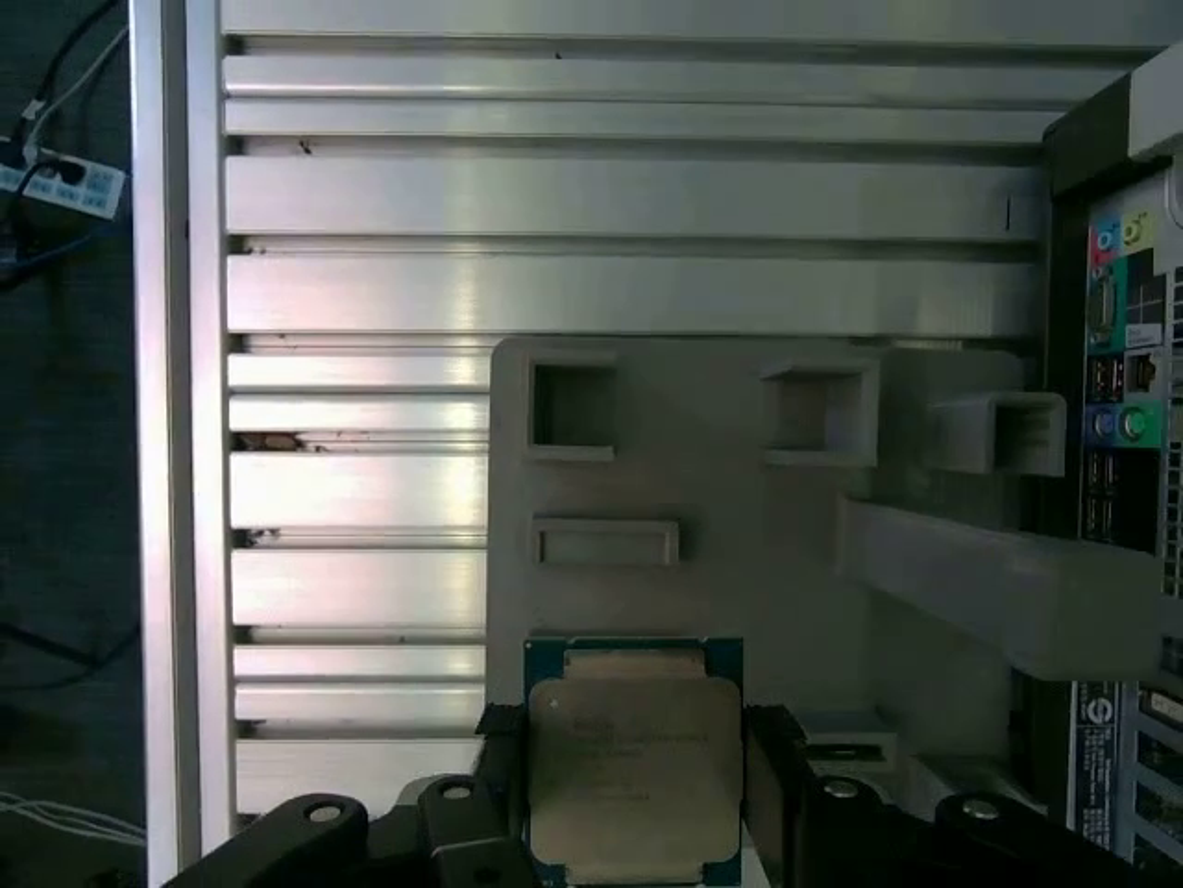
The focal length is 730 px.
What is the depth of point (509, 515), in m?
0.292
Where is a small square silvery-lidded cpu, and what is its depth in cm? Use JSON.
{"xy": [634, 726], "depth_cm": 14.1}
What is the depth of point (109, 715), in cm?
111.6
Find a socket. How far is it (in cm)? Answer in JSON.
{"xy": [97, 195], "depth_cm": 106.2}
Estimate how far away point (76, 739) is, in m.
1.120
